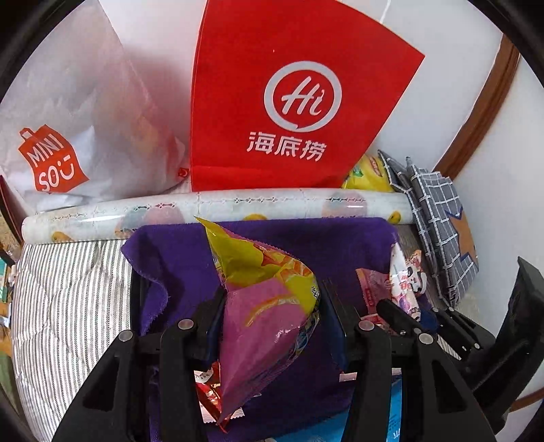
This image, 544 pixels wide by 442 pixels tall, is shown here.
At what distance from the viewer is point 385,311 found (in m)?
0.16

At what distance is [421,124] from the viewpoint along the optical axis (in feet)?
1.21

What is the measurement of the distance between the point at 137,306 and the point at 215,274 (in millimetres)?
88

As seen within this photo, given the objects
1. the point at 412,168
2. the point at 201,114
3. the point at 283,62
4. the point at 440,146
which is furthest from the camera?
the point at 440,146

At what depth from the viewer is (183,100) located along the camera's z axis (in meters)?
0.24

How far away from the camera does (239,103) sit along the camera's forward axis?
17.6 cm

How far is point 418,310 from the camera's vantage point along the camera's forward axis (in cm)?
15.0

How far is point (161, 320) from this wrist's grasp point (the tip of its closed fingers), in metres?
0.12

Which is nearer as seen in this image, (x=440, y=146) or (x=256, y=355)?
(x=256, y=355)

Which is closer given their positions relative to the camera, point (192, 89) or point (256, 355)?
point (256, 355)

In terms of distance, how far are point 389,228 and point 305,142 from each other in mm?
180

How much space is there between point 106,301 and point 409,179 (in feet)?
1.72

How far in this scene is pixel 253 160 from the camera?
0.789 feet

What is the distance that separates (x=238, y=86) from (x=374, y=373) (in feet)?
0.73

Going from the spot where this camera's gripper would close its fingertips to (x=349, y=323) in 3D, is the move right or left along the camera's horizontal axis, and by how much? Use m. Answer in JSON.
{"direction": "right", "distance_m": 0.030}

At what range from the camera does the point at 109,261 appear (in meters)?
0.18

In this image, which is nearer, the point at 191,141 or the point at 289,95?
the point at 289,95

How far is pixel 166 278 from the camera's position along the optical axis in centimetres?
18.5

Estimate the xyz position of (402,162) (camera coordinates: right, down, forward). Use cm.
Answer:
(33.9, -18.7, 46.3)

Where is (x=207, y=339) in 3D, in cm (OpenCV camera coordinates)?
(-2.6, 4.1, 7.0)

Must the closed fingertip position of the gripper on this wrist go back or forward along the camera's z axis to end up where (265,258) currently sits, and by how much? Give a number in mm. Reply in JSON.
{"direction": "back", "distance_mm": 25}

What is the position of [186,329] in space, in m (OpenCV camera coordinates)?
(-0.035, 0.039, 0.071)

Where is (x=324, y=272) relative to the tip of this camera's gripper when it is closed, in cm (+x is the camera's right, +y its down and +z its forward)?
(6.0, 1.4, 11.6)

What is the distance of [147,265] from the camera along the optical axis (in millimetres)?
168

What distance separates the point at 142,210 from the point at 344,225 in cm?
24.3

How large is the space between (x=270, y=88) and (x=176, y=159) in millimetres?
165

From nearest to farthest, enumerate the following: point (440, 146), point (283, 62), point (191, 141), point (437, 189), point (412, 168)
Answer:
point (283, 62)
point (191, 141)
point (412, 168)
point (437, 189)
point (440, 146)
